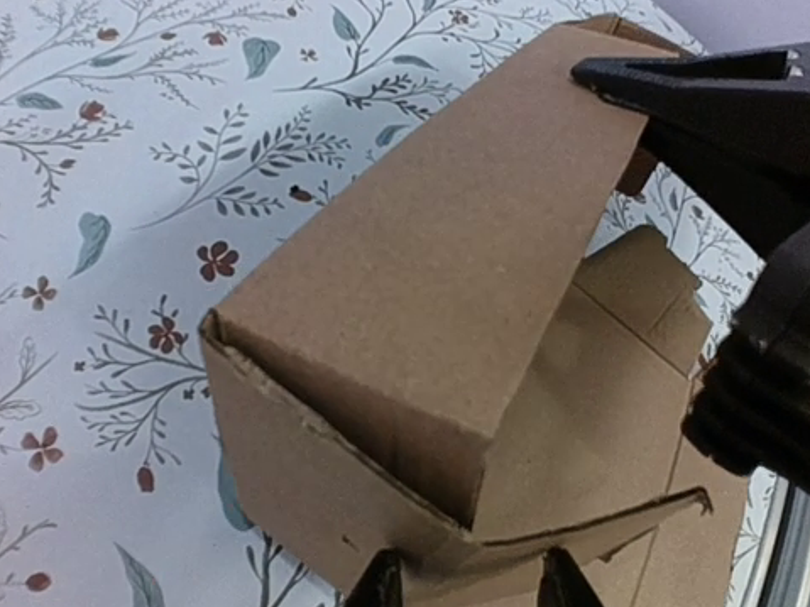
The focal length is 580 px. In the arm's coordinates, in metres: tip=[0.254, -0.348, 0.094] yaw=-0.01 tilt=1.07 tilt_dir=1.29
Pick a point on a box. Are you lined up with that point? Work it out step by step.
Box: pixel (455, 396)
Spot straight below the gripper: (473, 577)
Error right in the picture ≈ -0.017 m
Error up in the picture ≈ 0.022 m
Picture right, in the arm's axes = (cos(yaw), sin(yaw)) = (cos(-0.01), sin(-0.01)) = (1.000, -0.010)
Picture up, in the arm's axes = (-sin(yaw), cos(yaw)) = (0.010, 1.000)
Move = error right × picture right + error up × picture up = -0.017 × (1.000, -0.010) + 0.022 × (0.010, 1.000) = (-0.017, 0.022) m
Goal = tip + move = (0.254, -0.348) + (-0.017, 0.022) = (0.237, -0.326) m
Length of the move = √((-0.017)² + 0.022²) = 0.028 m
Lined up (within 0.02 m)? 0.028 ≥ 0.02, so no
